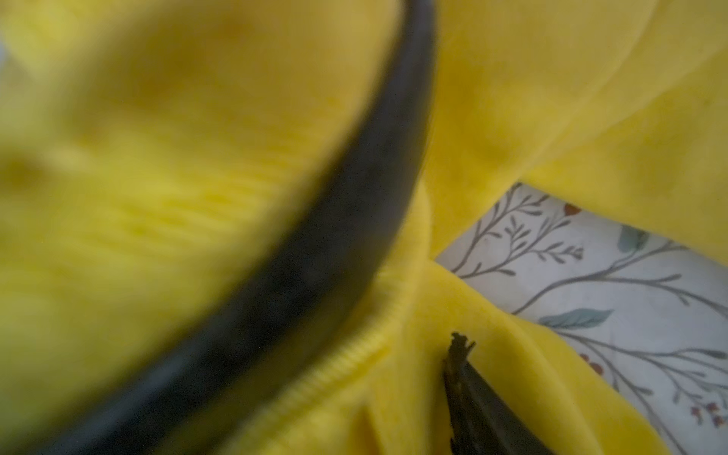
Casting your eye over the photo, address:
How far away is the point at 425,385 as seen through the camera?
0.093 m

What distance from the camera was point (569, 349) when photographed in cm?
11.0

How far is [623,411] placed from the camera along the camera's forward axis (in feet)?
0.329

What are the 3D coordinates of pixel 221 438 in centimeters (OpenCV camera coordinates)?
(-3.2, 4.6, 5.9)

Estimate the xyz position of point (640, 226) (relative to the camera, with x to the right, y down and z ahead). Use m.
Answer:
(0.115, 0.001, 0.105)

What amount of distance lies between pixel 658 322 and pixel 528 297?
51mm

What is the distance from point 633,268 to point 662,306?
0.060ft

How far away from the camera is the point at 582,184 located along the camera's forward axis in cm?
10.7

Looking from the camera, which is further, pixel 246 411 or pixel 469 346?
pixel 469 346

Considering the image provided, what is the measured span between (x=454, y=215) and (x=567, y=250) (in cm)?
5.2

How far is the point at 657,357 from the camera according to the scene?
10.8 cm

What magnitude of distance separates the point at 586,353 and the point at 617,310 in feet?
0.071

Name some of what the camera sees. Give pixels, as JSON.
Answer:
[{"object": "yellow trousers", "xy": [552, 99]}, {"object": "belt", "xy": [334, 220]}]

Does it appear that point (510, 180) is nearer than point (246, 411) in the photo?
No

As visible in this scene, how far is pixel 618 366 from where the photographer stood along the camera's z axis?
11.0cm

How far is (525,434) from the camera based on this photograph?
6.1cm

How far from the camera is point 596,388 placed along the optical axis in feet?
0.339
